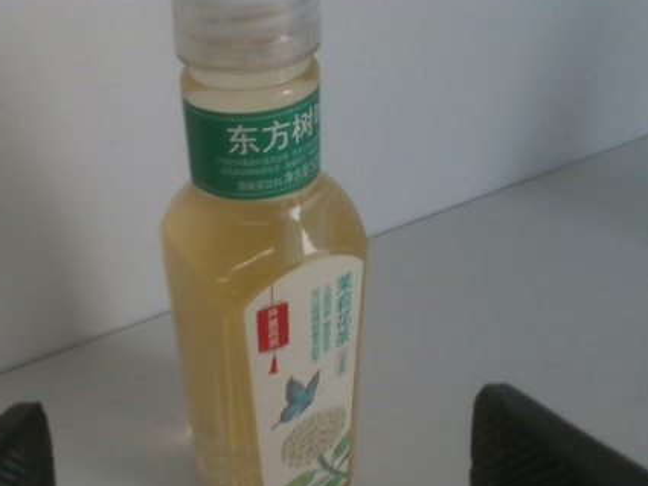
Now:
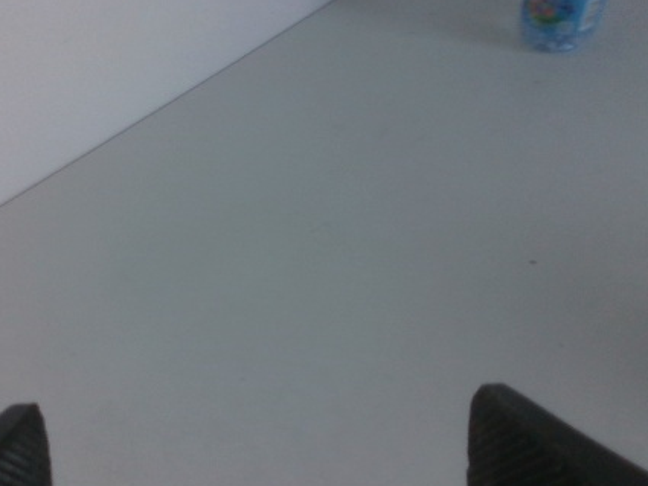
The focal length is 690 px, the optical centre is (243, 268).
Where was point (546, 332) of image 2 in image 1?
out of view
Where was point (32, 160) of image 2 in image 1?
[24, 317]
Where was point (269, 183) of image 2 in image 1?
[421, 434]
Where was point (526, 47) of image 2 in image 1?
out of view
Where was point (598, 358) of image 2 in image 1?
out of view
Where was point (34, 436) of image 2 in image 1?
on the gripper
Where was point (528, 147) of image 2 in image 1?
out of view
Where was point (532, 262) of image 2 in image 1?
out of view
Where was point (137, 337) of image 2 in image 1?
out of view
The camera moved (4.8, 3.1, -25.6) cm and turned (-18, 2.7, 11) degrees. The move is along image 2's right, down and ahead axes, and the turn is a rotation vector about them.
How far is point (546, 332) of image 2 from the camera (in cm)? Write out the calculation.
In image 1: out of view, so can't triangulate
Estimated depth ≈ 46.4 cm
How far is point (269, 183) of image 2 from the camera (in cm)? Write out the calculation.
In image 1: (421, 434)
Lens distortion: small
Corrected for the turn = (421, 434) rotated by (18, -2.7, -11) degrees = (391, 182)
Disparity in x = 391 - 269 = 122 px
Pixels from centre = 391 - 243 = 148 px
Depth = (focal length · move right - pixels from centre · move ahead) / disparity = (690 · 4.8 - 148 · (-25.6)) / 122 = (3312 - (-3788.8)) / 122 = 7100.8 / 122 = 58.2 cm
